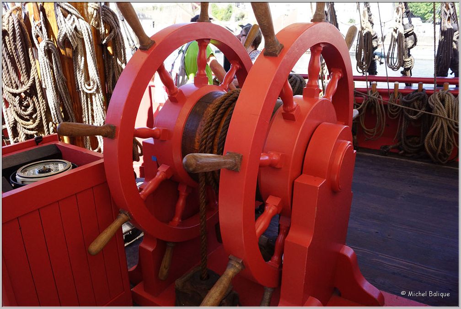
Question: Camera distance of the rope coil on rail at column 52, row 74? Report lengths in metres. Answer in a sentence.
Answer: The z-distance from the camera to the rope coil on rail at column 52, row 74 is 3.76 m.

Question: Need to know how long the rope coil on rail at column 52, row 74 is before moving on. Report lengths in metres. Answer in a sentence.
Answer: Measured end to end, the rope coil on rail at column 52, row 74 is approximately 0.86 m.

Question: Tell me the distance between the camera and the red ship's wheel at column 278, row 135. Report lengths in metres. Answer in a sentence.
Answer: From the lens, the red ship's wheel at column 278, row 135 is about 2.32 m away.

